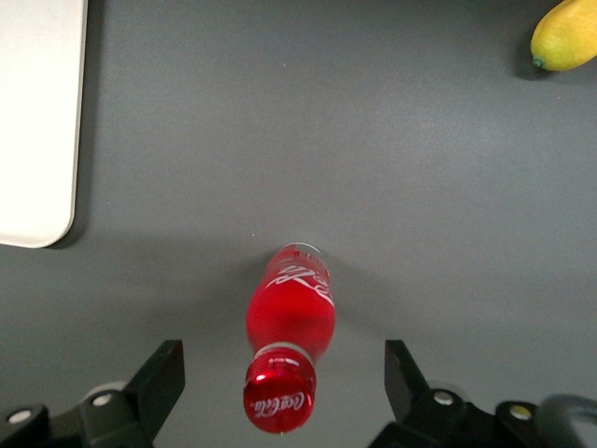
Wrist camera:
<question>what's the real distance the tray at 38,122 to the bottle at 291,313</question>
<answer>27.2 cm</answer>
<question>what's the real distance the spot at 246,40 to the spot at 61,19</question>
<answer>14.6 cm</answer>
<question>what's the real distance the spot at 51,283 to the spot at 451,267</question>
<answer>35.3 cm</answer>
